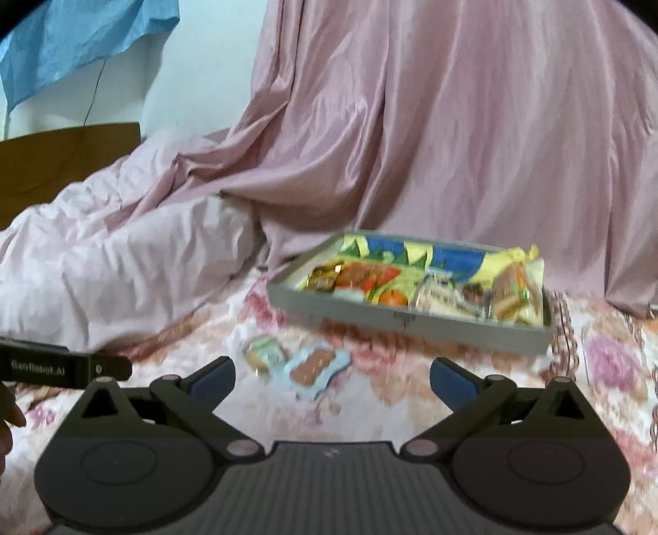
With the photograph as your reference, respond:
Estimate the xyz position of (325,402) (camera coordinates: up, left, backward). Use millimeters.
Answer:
(-126, 8, -310)

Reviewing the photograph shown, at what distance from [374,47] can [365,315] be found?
57.4 cm

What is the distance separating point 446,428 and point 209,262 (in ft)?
1.51

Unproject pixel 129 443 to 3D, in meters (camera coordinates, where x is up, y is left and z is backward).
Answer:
(-0.034, 0.043, -0.048)

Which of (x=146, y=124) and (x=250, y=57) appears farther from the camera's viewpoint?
(x=146, y=124)

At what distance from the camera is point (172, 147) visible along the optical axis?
70.1cm

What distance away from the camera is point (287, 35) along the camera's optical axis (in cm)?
49.6

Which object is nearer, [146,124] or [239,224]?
[239,224]

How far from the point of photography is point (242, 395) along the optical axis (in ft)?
1.02

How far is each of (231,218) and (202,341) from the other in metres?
0.21

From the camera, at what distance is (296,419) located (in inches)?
11.31

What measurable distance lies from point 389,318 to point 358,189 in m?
0.34

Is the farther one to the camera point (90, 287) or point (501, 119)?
point (501, 119)

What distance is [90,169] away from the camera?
845 millimetres

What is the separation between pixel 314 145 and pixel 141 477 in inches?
24.29

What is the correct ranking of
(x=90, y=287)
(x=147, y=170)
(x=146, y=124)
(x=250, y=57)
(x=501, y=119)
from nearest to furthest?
(x=90, y=287) → (x=501, y=119) → (x=147, y=170) → (x=250, y=57) → (x=146, y=124)

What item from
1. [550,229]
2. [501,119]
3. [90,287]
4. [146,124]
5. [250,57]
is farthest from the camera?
[146,124]

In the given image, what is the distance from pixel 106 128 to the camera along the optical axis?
0.88 m

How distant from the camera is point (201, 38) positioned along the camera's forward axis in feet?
2.67

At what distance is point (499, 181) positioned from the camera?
1.679ft

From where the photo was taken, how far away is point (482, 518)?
0.03 metres

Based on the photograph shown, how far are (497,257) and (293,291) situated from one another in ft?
1.12

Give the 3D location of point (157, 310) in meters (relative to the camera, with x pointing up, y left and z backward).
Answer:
(-0.036, 0.244, -0.374)
